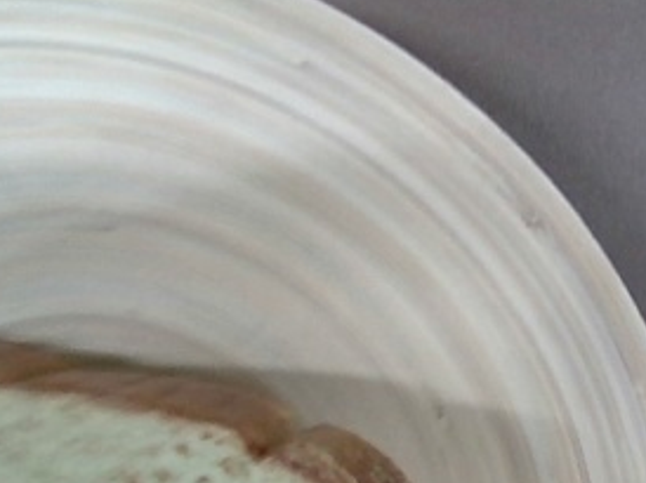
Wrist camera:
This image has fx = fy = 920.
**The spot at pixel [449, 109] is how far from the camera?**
18.5 cm from the camera.

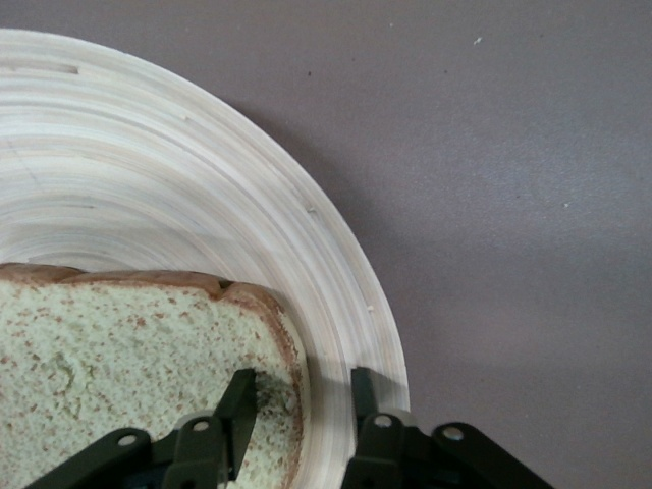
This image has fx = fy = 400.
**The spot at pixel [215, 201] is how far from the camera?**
15.5 cm from the camera.

